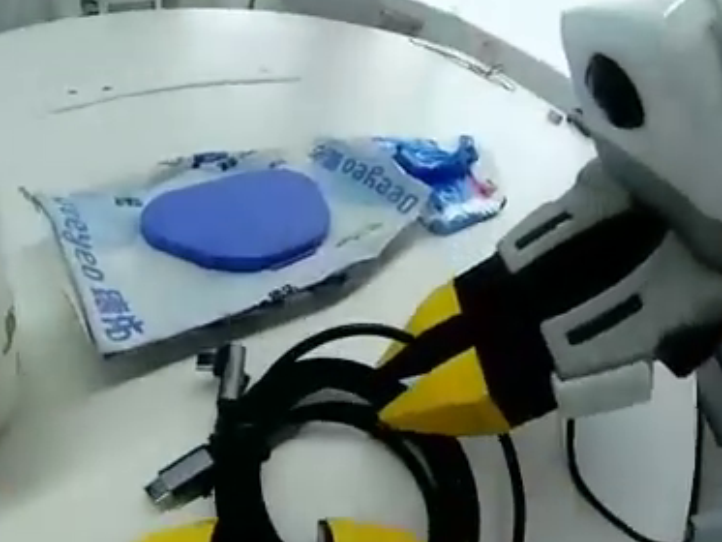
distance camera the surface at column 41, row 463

3.6 inches from the camera.

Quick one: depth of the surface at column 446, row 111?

The surface at column 446, row 111 sits about 22.9 inches away.

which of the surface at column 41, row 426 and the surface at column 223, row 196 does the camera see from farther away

The surface at column 223, row 196 is the more distant one.

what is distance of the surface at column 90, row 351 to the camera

The camera is 5.1 inches from the surface at column 90, row 351.

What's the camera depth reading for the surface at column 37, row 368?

About 4.5 inches.

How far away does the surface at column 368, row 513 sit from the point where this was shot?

Somewhere near 5.0 inches.

